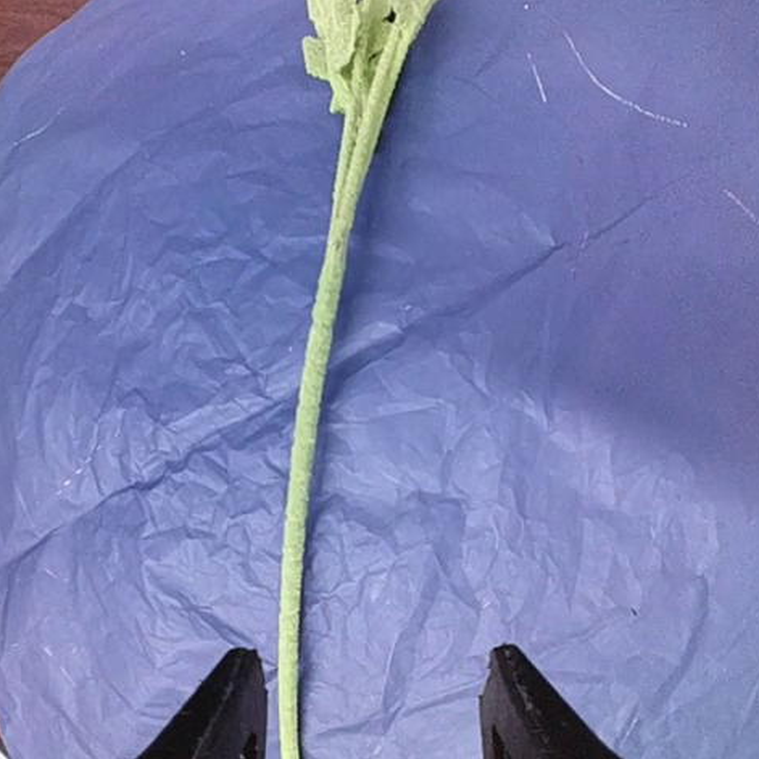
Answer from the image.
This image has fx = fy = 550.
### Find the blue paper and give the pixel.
column 566, row 402

